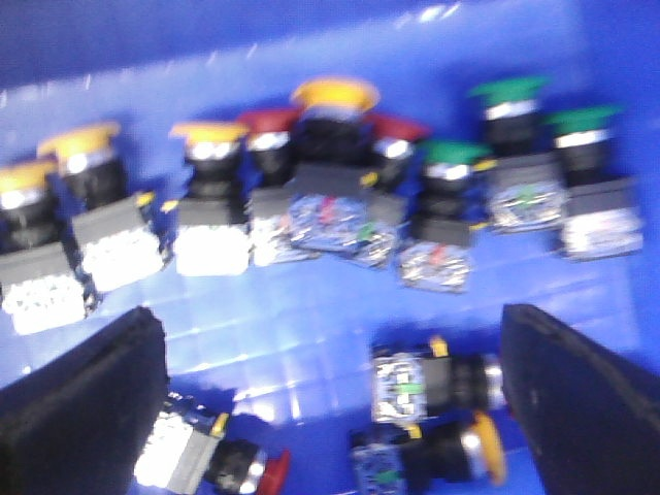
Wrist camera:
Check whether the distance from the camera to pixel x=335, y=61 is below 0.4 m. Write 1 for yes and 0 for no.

1

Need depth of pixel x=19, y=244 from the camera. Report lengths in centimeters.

It's 23.9 cm away.

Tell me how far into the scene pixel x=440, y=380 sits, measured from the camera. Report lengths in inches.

About 10.3 in from the camera.

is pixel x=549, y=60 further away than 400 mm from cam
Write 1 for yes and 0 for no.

0

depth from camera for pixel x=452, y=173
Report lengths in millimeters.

Approximately 245 mm.

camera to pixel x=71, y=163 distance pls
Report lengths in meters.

Approximately 0.235 m.

